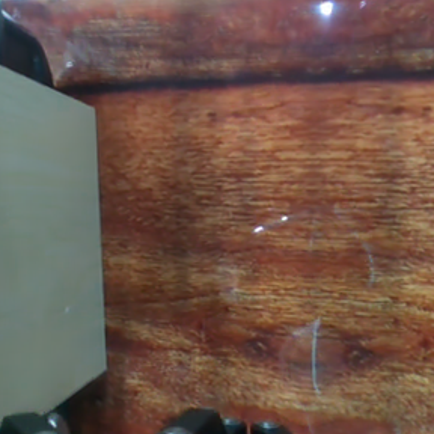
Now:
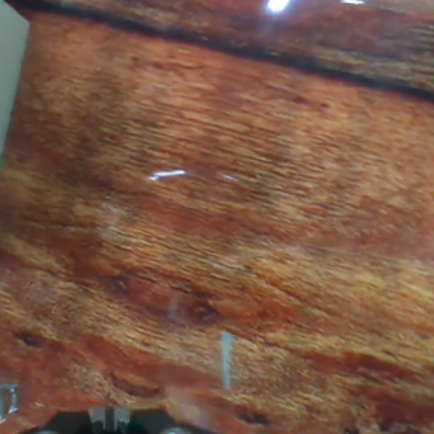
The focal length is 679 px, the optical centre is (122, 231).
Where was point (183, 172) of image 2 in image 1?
[293, 215]
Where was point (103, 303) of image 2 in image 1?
[247, 370]
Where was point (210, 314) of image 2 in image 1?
[366, 356]
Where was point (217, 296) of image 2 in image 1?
[369, 335]
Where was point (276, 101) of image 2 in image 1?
[374, 118]
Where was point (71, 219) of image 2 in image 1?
[190, 291]
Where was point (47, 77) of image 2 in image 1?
[127, 156]
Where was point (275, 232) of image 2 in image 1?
[413, 254]
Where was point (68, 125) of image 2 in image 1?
[161, 198]
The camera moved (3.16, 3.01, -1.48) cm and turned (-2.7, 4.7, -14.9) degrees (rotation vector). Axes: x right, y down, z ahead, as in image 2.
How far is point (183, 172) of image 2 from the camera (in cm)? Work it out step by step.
In image 1: (293, 215)
Lens distortion: small
Without the rotation = (293, 215) rotated by (2.7, -4.7, 14.9) degrees = (238, 221)
Disparity in x = 238 - 183 = 55 px
Pixels from centre = 238 - 122 = 116 px
Depth = (focal length × move right - pixels from centre × move ahead) / disparity = (679 × 3.16 - 116 × (-1.48)) / 55 = (2145.64 - (-171.68)) / 55 = 2317.32 / 55 = 42.1 cm
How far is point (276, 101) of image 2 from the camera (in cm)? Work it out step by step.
In image 1: (374, 118)
Lens distortion: small
Without the rotation = (374, 118) rotated by (2.7, -4.7, 14.9) degrees = (338, 149)
Disparity in x = 338 - 276 = 62 px
Pixels from centre = 338 - 122 = 216 px
Depth = (focal length × move right - pixels from centre × move ahead) / disparity = (679 × 3.16 - 216 × (-1.48)) / 62 = (2145.64 - (-319.68)) / 62 = 2465.32 / 62 = 39.8 cm
